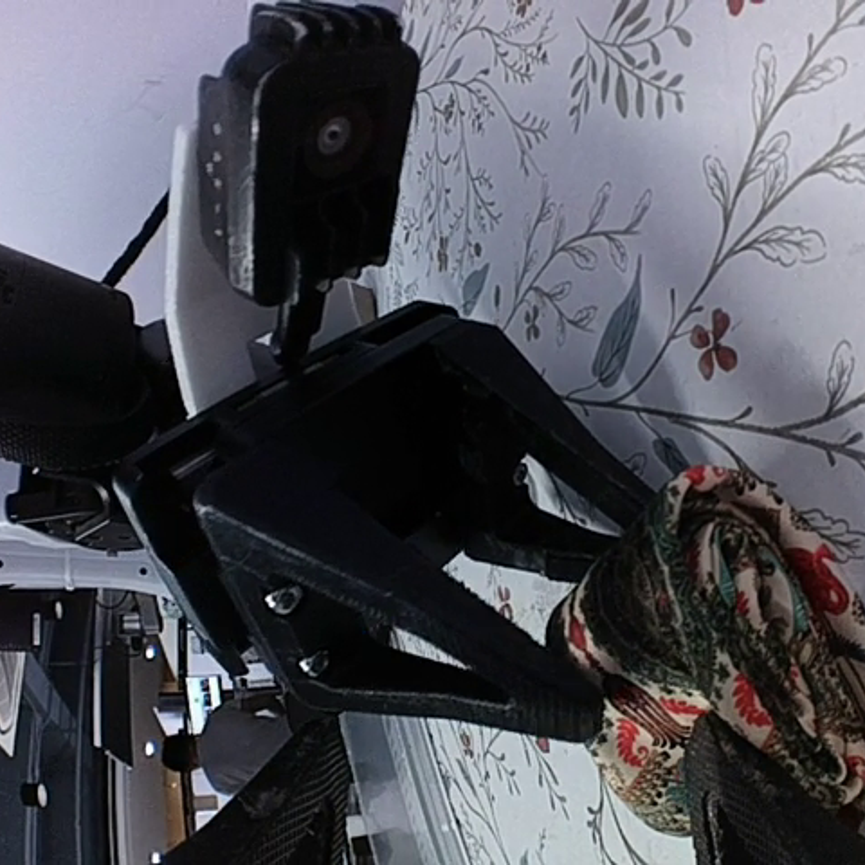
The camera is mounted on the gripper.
my fingertips and the roll seen at 759,613: how far apart?
My estimate: 4.5 centimeters.
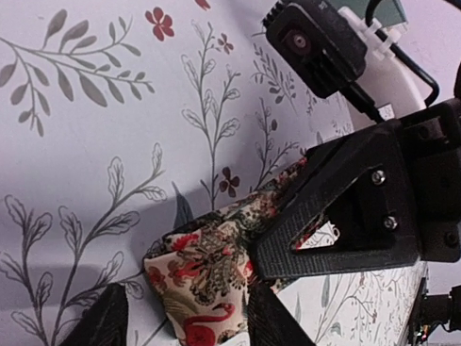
my fingertips and the dark brown floral fabric necktie seen at 205,282: how far apart?
My estimate: 0.8 centimeters.
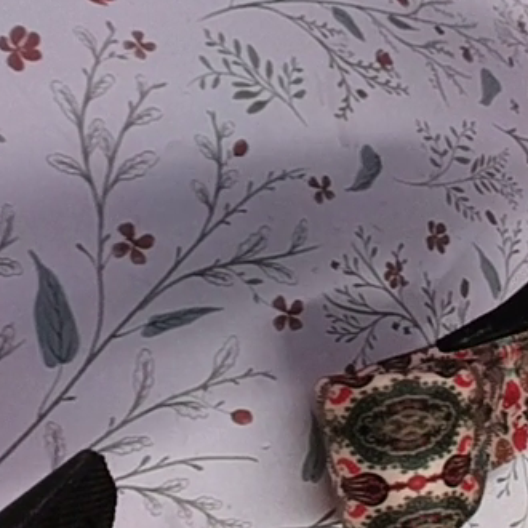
my fingertips and the roll seen at 405,452: how far apart?
My estimate: 6.8 centimeters.
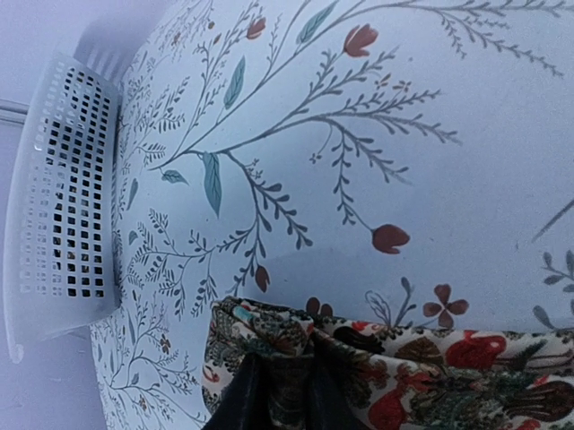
my fingertips and the dark brown floral fabric necktie seen at 430,367: how far apart?
My estimate: 4.8 centimeters.
